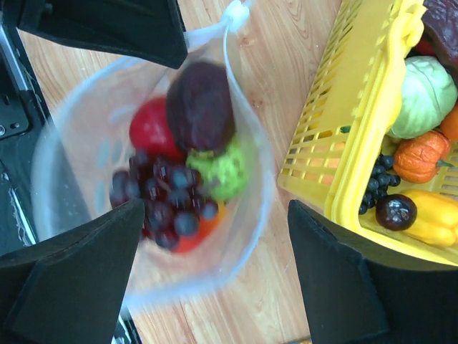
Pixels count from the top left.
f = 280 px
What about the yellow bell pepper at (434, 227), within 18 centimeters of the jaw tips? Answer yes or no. no
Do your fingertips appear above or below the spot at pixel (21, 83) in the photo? below
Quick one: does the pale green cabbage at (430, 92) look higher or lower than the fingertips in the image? higher
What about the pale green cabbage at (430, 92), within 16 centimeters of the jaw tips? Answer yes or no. no
